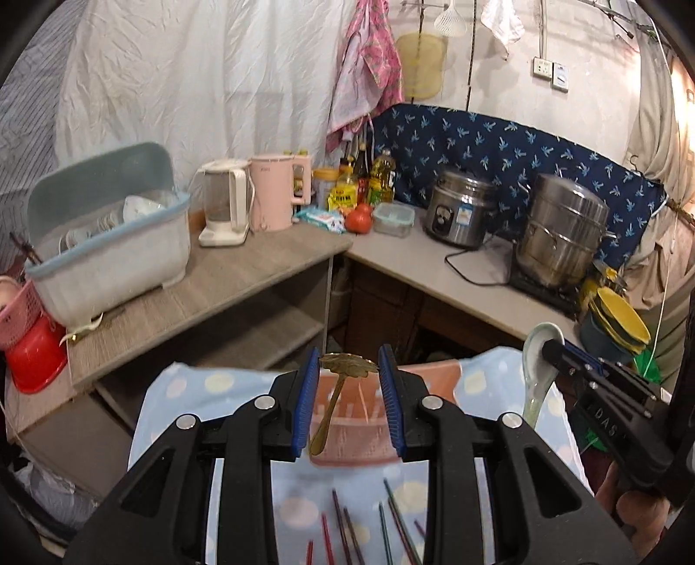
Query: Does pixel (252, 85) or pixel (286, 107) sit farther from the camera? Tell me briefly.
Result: Pixel (286, 107) is further.
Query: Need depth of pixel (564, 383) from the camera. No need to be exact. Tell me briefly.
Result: Maybe 60 cm.
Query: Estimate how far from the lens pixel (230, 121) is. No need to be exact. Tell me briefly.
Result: I'd say 69 cm.
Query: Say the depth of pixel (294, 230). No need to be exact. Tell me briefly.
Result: I'd estimate 82 cm.
